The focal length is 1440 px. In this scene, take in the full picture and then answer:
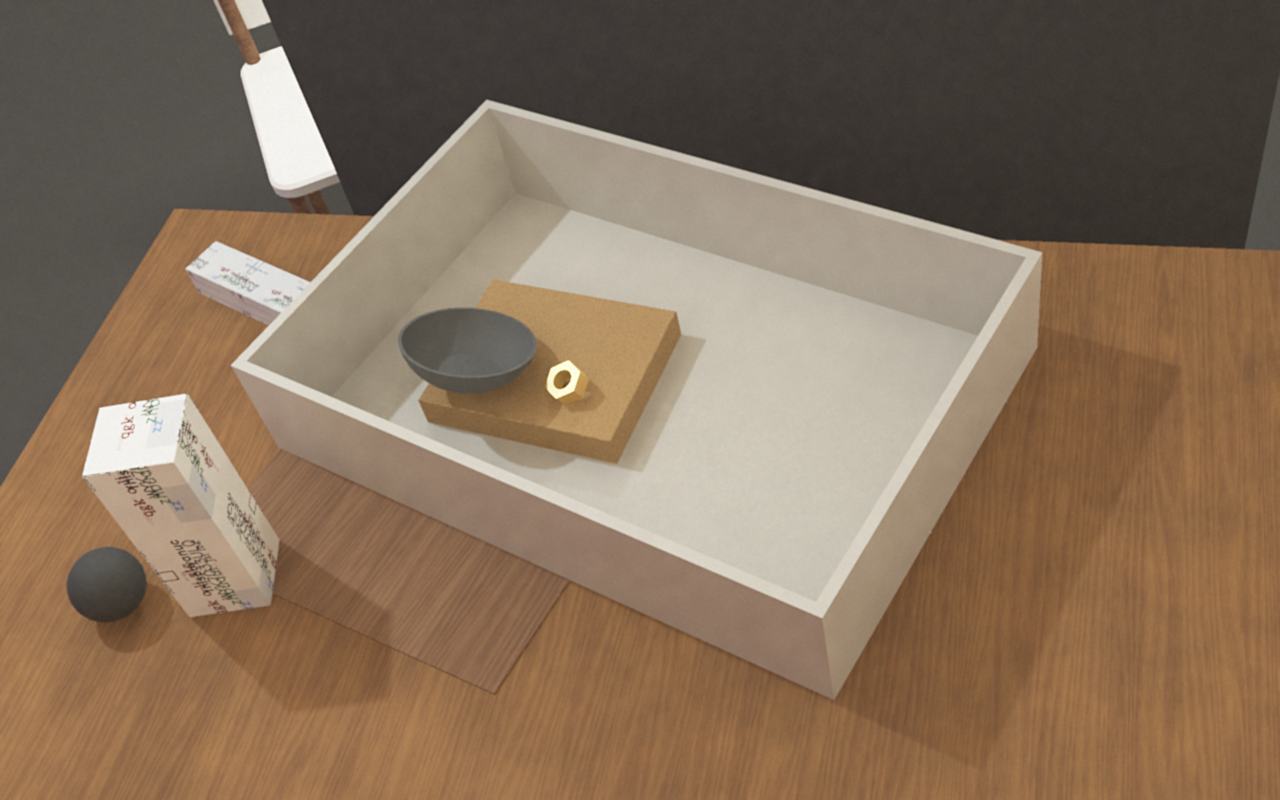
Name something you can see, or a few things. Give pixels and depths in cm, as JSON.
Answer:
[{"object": "box", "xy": [244, 282], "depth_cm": 149.8}, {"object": "nut", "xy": [560, 378], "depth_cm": 131.4}]

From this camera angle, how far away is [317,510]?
1.328 meters

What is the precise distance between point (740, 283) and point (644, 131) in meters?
0.496

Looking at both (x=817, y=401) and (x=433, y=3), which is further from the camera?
(x=433, y=3)

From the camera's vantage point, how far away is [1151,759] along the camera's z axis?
104.1 centimetres

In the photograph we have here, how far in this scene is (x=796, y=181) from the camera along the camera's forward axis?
6.080 ft

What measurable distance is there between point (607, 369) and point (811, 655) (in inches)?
14.57

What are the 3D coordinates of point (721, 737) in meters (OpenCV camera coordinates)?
(0.063, 0.261, 1.111)

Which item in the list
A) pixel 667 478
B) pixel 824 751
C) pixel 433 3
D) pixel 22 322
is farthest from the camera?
pixel 22 322

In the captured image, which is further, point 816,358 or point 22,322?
point 22,322

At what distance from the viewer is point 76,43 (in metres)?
3.669

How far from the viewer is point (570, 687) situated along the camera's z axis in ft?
3.814

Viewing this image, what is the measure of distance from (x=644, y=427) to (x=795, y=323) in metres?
0.182

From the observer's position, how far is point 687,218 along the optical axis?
1.434 m

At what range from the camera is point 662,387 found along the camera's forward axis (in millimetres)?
1348

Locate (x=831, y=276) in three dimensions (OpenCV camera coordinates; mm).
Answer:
(183, -118, 1376)

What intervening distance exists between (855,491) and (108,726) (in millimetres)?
665

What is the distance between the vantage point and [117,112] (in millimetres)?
3433
